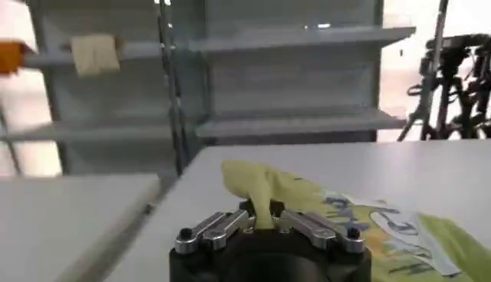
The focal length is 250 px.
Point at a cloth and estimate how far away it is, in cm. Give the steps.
Position in the image: (94, 53)
Endpoints: (74, 57), (116, 51)
Apparent size = √((116 - 74)² + (57 - 51)²) = 42 px
Actual size ≈ 18.4 cm
Depth = focal length × actual size / apparent size = 250 × 18.4 / 42 = 109.5 cm
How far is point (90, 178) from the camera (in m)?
0.488
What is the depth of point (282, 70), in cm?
138.2
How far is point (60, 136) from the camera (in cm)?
119.6
